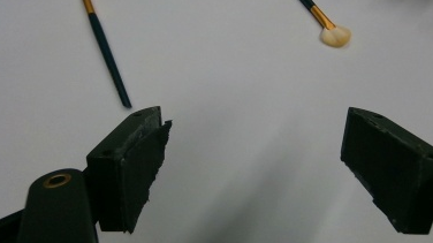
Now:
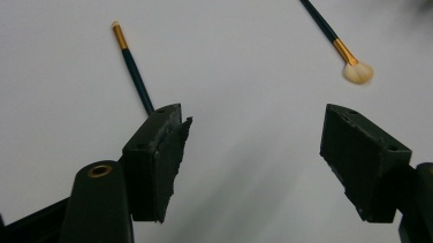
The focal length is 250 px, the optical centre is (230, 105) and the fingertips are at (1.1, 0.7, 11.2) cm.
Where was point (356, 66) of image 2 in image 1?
[333, 30]
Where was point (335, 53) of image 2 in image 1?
[312, 19]
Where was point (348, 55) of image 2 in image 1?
[325, 20]
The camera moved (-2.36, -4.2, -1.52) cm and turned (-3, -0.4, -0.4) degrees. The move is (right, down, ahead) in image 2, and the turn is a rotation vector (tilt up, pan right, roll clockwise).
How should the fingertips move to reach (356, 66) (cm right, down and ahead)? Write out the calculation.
Same point in image 1: (333, 30)
Lens distortion: small
Without the rotation = (333, 30) rotated by (3, 0.4, 0.4) degrees = (337, 16)
Disparity in y = 16 − 66 = -50 px
Pixels from centre = 16 − 105 = -89 px
Depth = (focal length × move down − pixels from centre × move ahead) / disparity = (250 × (-4.2) − (-89) × (-1.52)) / (-50) = (-1050 − 135.28) / (-50) = -1185.28 / (-50) = 23.7 cm
Right of the camera = (x − centre x) × depth / focal length = (356 − 230) × 23.7 / 250 = 11.9 cm
Down from the camera = (y − centre y) × depth / focal length = (66 − 105) × 23.7 / 250 = -3.7 cm
From the fingertips = (right, down, depth) − fingertips = (11.9, -3.7, 23.7) − (1.1, 0.7, 11.2) = (10.8, -4.4, 12.5) cm
Between the fingers? no
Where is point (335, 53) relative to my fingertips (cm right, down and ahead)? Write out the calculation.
Same point in image 1: (312, 19)
Lens distortion: small
Without the rotation = (312, 19) rotated by (3, 0.4, 0.4) degrees = (316, 4)
Disparity in y = 4 − 53 = -49 px
Pixels from centre = 4 − 105 = -101 px
Depth = (focal length × move down − pixels from centre × move ahead) / disparity = (250 × (-4.2) − (-101) × (-1.52)) / (-49) = (-1050 − 153.52) / (-49) = -1203.52 / (-49) = 24.6 cm
Right of the camera = (x − centre x) × depth / focal length = (335 − 230) × 24.6 / 250 = 10.3 cm
Down from the camera = (y − centre y) × depth / focal length = (53 − 105) × 24.6 / 250 = -5.1 cm
From the fingertips = (right, down, depth) − fingertips = (10.3, -5.1, 24.6) − (1.1, 0.7, 11.2) = (9.2, -5.8, 13.4) cm
Between the fingers? no
